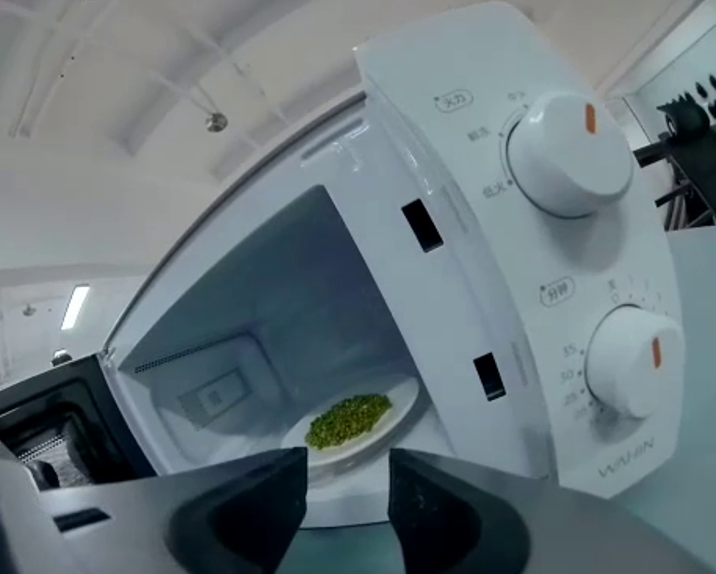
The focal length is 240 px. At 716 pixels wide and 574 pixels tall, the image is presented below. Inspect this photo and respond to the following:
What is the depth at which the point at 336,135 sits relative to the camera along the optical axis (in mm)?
115

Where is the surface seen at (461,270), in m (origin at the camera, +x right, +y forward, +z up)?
(0.046, 0.103, 0.008)

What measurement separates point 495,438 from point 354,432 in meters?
0.124

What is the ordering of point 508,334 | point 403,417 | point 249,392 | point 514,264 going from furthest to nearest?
point 249,392 → point 403,417 → point 508,334 → point 514,264

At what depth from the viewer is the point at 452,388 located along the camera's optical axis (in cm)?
10.7

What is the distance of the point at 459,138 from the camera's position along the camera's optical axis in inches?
3.01

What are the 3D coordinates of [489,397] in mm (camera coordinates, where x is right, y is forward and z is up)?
(67, 102, -53)

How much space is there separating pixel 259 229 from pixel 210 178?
386.3cm

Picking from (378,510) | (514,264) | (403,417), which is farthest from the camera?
(403,417)

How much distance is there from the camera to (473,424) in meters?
0.104

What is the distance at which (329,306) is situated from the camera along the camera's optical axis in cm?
39.6

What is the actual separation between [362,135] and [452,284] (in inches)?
3.29

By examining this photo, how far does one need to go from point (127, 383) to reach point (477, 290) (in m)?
0.325

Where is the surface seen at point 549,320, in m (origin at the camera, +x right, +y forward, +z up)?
(0.066, 0.069, -0.009)

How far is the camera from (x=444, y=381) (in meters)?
0.108

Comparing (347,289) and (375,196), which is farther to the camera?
(347,289)

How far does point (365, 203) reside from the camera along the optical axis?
0.113 meters

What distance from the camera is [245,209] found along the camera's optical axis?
0.417 feet

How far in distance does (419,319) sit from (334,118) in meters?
0.111

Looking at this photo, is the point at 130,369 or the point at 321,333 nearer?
the point at 130,369

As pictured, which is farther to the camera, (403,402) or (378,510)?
(403,402)

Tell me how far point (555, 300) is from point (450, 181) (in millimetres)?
59

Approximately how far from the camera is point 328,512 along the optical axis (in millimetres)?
128
